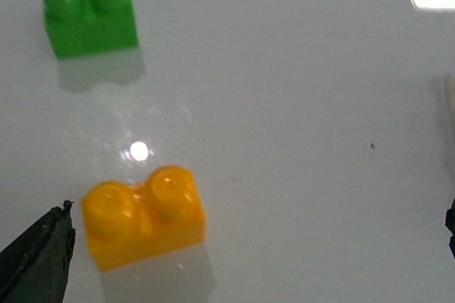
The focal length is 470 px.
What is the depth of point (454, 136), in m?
0.328
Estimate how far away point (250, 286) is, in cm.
26.4
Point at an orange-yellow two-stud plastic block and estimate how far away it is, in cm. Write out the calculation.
Position in the image: (143, 217)
Edges: (86, 232), (200, 200)
Size in pixels = sqrt((200 - 86)**2 + (232 - 200)**2) = 118 px
Physical size ~ 5.9 cm
Depth = focal length * physical size / size in pixels = 470 * 5.9 / 118 = 23.5 cm
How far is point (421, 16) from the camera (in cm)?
39.7
